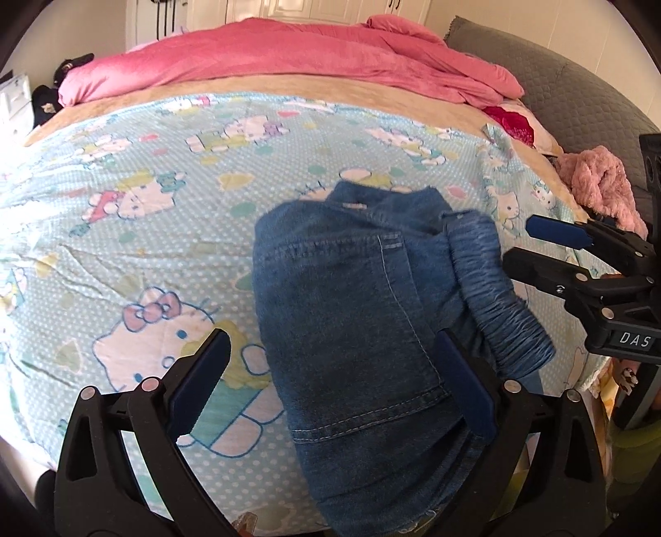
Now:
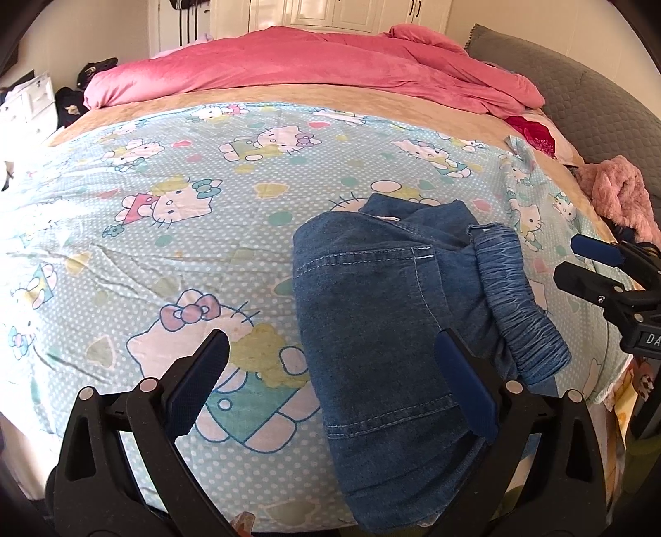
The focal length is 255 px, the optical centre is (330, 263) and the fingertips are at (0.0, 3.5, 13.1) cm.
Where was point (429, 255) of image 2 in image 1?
[397, 244]
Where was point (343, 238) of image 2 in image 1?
[303, 228]
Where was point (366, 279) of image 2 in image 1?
[328, 271]
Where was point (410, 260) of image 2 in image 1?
[377, 249]
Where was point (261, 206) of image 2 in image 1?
[224, 197]
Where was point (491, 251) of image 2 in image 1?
[466, 239]
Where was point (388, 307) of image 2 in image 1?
[352, 301]
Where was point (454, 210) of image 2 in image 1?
[426, 197]
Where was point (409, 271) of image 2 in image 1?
[375, 262]
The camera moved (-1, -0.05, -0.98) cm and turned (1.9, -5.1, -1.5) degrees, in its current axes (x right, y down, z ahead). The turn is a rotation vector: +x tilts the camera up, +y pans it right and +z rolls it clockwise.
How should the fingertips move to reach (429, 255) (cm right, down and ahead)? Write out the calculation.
Same point in image 1: (397, 244)
Lens distortion: small
With the camera's turn undone = (397, 244) rotated by (-1.9, 5.1, 1.5) degrees = (422, 254)
Shift in x = 422 - 429 = -7 px, too small to triangulate
Estimated depth ~ 14.6 cm
Right of the camera ~ 6.0 cm
Down from the camera ~ -0.5 cm
Offset = (right, down, depth) - fingertips = (6.0, -0.5, 14.6) - (0.0, 3.5, 13.1) = (6.0, -4.0, 1.5) cm
Between the fingers? no
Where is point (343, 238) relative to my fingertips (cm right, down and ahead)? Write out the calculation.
Same point in image 1: (303, 228)
Lens distortion: small
With the camera's turn undone = (303, 228) rotated by (-1.9, 5.1, 1.5) degrees = (327, 236)
Shift in x = 327 - 343 = -16 px
Pixels from centre = 327 - 330 = -3 px
Depth = (focal length * move right - pixels from centre * move ahead) / shift = (255 * (-1) - (-3) * (-0.98)) / (-16) = (-255 - 2.94) / (-16) = -257.94 / (-16) = 16.1 cm
Right of the camera = (x - centre x) * depth / focal length = (343 - 330) * 16.1 / 255 = 0.8 cm
Down from the camera = (y - centre y) * depth / focal length = (238 - 263) * 16.1 / 255 = -1.6 cm
Offset = (right, down, depth) - fingertips = (0.8, -1.6, 16.1) - (0.0, 3.5, 13.1) = (0.8, -5.1, 3.0) cm
Between the fingers? no
